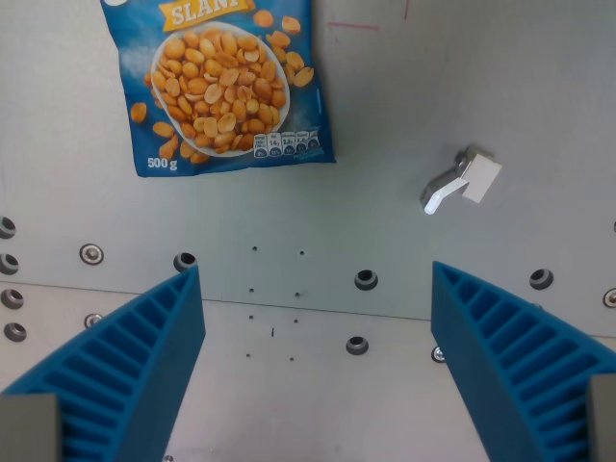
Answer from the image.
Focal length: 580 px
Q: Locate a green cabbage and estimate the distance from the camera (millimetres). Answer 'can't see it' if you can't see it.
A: can't see it
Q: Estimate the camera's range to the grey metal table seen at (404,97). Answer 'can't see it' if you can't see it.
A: 383 mm
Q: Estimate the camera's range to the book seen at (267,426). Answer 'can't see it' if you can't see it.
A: can't see it
